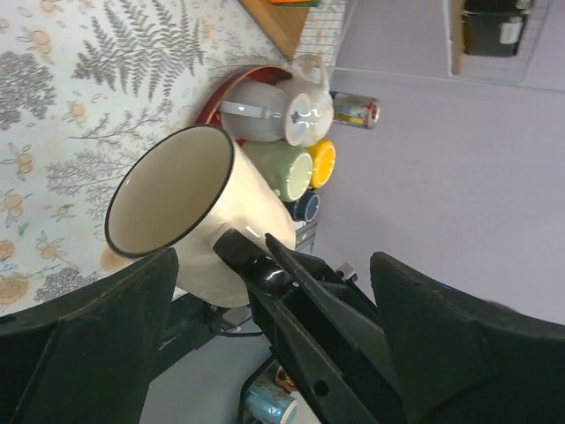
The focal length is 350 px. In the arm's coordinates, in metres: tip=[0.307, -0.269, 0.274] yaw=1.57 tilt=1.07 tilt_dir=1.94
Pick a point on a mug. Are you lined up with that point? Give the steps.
Mug: at (204, 212)
Spot straight below the gripper: (241, 245)
Offset right in the picture ≈ 0.000 m
Offset up in the picture ≈ 0.011 m
Picture right, in the arm's axes = (cos(yaw), sin(yaw)) = (cos(1.57), sin(1.57)) = (0.001, 1.000)
Picture up, in the arm's axes = (-sin(yaw), cos(yaw)) = (-1.000, 0.001)
Move = offset right · picture right + offset up · picture up = 0.000 · (0.001, 1.000) + 0.011 · (-1.000, 0.001) = (-0.011, 0.000) m
New position = tip + move = (0.307, -0.269) + (-0.011, 0.000) = (0.296, -0.269) m
Length of the move = √((-0.011)² + 0.000²) = 0.011 m
Lined up (within 0.02 m)? 0.011 < 0.02, so yes
